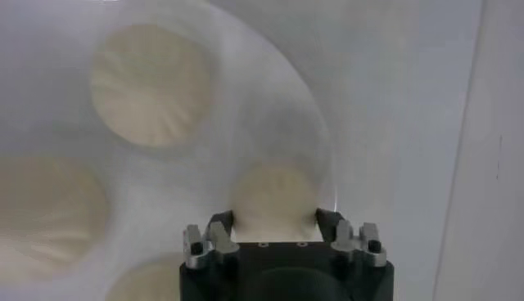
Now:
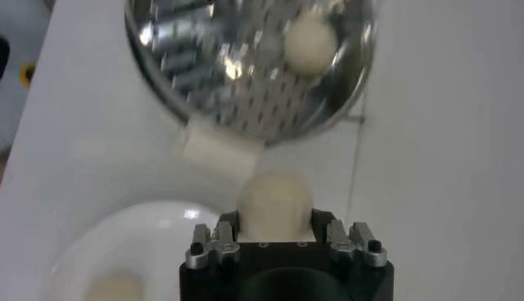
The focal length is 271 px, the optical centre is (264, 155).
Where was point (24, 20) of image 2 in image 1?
out of view
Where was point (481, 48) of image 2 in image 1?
out of view
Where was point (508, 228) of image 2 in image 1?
out of view
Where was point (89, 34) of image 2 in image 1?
out of view
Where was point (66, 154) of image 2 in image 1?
out of view
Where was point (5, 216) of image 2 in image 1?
out of view
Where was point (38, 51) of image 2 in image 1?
out of view
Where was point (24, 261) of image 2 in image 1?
out of view
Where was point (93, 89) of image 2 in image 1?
out of view
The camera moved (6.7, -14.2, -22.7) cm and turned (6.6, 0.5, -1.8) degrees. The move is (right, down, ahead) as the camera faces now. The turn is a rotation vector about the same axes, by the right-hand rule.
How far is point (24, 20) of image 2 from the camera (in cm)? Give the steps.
In image 1: out of view, so can't triangulate
Depth by eye ≈ 76.5 cm
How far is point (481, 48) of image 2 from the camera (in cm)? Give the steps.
In image 1: out of view, so can't triangulate
Depth by eye ≈ 55.1 cm
